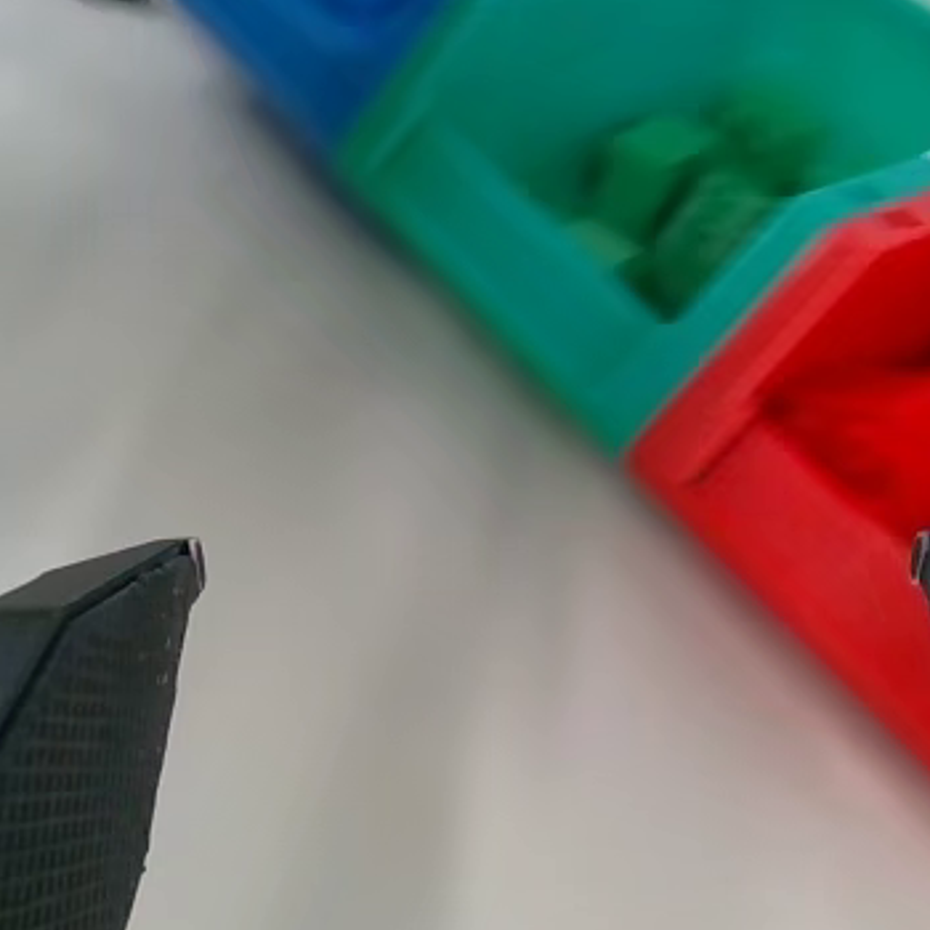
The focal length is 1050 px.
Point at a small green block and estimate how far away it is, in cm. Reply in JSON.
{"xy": [662, 155], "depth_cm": 30.6}
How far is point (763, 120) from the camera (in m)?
0.335
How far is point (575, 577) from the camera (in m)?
0.243
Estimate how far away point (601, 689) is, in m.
0.224
